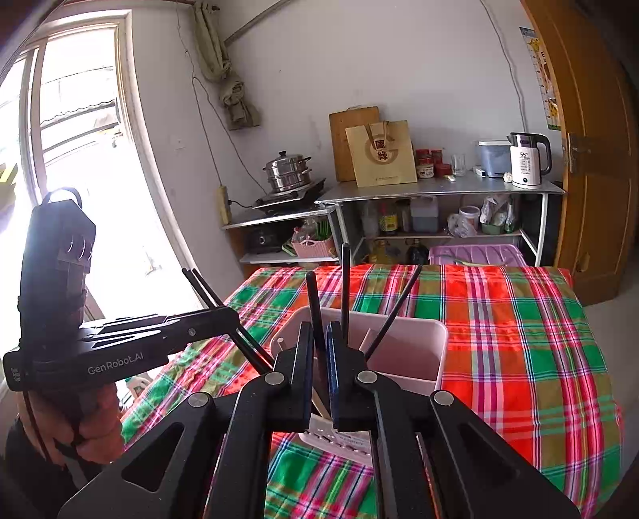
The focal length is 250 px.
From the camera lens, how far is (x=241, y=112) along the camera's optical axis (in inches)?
53.84

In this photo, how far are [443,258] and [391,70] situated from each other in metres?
1.105

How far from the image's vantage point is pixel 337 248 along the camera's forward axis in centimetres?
122.8

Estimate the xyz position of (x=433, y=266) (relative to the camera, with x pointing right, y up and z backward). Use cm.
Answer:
(24.4, 0.2, -48.1)

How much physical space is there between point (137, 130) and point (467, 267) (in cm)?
155.8

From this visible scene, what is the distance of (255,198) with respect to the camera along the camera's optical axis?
1.652m

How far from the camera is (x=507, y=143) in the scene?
2.585 feet

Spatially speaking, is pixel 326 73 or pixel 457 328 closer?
pixel 457 328

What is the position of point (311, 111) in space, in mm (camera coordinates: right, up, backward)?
(-40, 984, -1323)

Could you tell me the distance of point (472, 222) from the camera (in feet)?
3.772

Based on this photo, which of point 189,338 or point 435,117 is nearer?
point 189,338

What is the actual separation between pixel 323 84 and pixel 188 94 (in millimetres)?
828

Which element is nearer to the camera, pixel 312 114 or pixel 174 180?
pixel 174 180

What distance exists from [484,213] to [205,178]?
1.588 metres

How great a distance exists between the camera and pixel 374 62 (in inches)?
39.96

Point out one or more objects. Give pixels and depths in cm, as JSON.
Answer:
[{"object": "red-green plaid cloth", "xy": [518, 339], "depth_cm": 25.9}, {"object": "pale pink divided utensil holder", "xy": [415, 347], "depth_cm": 20.1}]

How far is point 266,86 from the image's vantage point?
1297 millimetres

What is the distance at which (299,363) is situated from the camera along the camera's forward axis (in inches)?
3.27
